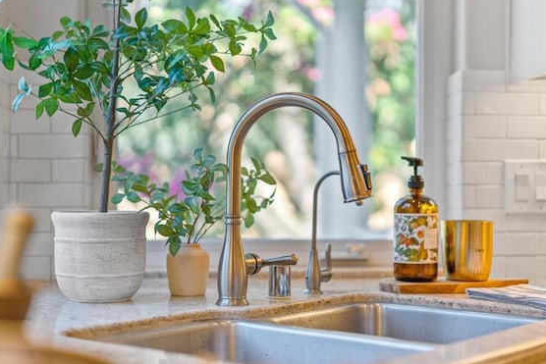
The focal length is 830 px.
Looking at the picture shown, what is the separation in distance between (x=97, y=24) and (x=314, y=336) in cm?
118

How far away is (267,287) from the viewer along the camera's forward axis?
1.98 metres

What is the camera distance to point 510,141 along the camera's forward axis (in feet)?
7.35

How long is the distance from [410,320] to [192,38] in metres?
0.73

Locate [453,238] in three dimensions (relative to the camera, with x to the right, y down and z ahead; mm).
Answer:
(413, 130, 1905)

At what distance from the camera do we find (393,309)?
1.76m

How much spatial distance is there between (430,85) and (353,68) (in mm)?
223

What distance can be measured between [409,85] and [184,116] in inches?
25.6

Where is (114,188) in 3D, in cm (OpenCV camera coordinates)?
(-42, 2, 221)

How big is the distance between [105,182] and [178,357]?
749 mm

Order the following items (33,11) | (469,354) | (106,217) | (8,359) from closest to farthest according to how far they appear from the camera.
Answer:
1. (8,359)
2. (469,354)
3. (106,217)
4. (33,11)

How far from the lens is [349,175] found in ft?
5.09

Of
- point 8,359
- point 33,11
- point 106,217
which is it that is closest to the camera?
point 8,359

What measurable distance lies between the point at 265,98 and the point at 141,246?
15.3 inches

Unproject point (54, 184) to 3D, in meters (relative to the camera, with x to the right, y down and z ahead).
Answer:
(-0.54, 0.01, 2.06)

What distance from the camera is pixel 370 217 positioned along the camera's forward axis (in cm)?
234

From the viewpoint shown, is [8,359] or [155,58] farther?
[155,58]

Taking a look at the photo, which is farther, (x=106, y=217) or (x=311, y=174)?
(x=311, y=174)

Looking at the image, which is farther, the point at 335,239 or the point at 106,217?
the point at 335,239

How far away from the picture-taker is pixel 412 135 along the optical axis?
7.76 feet

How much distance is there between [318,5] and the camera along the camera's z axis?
235cm

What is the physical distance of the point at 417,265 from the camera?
1870mm

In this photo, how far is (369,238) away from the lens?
2.32 metres
